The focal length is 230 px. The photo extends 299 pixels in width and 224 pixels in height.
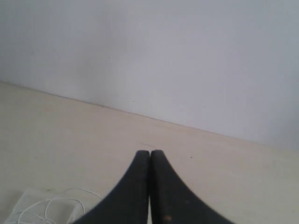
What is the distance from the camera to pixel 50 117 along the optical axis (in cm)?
63.0

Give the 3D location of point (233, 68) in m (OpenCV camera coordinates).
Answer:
(0.224, -0.092, 0.613)

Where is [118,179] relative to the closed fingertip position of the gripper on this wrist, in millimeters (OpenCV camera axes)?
(-66, 127, 365)

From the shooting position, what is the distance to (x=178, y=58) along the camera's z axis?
0.632 metres

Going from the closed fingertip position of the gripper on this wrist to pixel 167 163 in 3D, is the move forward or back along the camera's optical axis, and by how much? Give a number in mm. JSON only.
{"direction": "back", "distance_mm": 20}

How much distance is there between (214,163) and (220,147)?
8.5 cm

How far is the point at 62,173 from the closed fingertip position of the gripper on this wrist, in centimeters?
40.6

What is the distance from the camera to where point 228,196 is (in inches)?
19.69

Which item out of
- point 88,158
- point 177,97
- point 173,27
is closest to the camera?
point 88,158

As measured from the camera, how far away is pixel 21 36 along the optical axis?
0.697m

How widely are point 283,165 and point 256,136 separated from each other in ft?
0.345

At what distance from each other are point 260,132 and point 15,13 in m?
0.792

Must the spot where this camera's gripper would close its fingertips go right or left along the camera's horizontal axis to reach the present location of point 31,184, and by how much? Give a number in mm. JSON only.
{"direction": "left", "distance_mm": 221}

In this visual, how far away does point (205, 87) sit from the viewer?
655 mm

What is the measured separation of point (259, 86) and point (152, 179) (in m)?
0.608

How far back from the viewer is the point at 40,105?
67.5 cm

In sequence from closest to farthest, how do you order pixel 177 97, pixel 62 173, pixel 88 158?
pixel 62 173 → pixel 88 158 → pixel 177 97

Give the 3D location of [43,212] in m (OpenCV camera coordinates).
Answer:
(-0.175, 0.181, 0.387)

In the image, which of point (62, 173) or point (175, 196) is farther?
point (62, 173)

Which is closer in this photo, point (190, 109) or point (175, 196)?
point (175, 196)

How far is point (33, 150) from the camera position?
51.2 centimetres

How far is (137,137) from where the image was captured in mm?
626

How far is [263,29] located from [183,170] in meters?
0.384

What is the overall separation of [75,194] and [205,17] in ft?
1.602

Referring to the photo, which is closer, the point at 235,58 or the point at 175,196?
the point at 175,196

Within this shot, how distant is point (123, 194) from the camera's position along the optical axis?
7.6 centimetres

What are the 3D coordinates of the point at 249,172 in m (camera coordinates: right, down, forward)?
(0.253, 0.173, 0.583)
